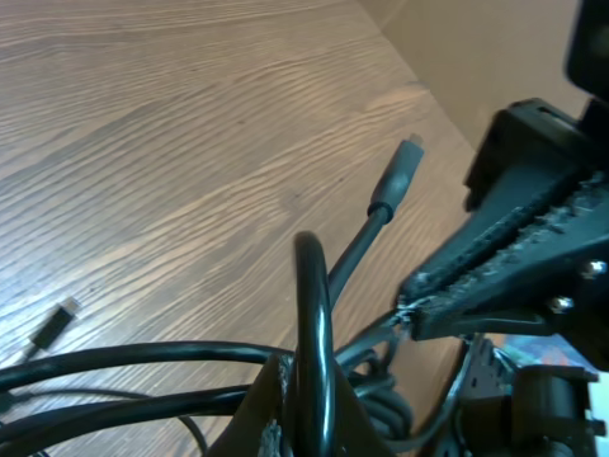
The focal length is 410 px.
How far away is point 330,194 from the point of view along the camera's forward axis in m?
0.554

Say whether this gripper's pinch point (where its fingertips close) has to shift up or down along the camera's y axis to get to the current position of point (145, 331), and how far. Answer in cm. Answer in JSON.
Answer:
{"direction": "down", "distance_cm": 5.3}

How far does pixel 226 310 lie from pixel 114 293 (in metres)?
0.101

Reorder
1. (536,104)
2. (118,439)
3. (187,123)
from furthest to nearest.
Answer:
(187,123) > (118,439) > (536,104)

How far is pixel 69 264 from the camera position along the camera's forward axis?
1.111 feet

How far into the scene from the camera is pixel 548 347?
2.002 ft

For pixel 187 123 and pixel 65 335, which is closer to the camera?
pixel 65 335

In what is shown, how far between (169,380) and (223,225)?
6.42 inches

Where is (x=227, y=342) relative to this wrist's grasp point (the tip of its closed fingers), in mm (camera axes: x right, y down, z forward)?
(-71, 72, 288)

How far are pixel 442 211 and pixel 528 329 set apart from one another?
1.829ft

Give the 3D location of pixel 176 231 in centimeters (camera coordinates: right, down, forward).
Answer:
(-12.5, 0.3, 40.5)

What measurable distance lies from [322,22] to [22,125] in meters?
0.543

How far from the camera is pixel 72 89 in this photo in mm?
408

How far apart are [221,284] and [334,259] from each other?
15.5cm

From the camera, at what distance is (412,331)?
0.135 metres

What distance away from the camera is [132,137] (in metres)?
0.423

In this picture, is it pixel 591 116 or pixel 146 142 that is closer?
pixel 591 116

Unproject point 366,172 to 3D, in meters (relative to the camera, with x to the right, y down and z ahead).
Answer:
(0.092, -0.085, 0.619)

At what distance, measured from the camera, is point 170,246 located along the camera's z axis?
395 millimetres

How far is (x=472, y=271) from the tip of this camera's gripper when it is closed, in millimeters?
70

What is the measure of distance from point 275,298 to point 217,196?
12.8 centimetres

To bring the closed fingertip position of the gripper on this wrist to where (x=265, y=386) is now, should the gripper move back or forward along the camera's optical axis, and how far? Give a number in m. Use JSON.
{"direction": "back", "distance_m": 0.021}

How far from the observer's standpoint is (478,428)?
0.425 m

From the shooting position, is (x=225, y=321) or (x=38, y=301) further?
(x=225, y=321)

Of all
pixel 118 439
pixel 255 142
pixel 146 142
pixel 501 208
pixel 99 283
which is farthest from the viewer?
pixel 255 142

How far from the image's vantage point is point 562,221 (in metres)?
0.130

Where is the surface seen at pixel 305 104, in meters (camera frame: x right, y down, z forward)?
(0.001, -0.182, 0.606)
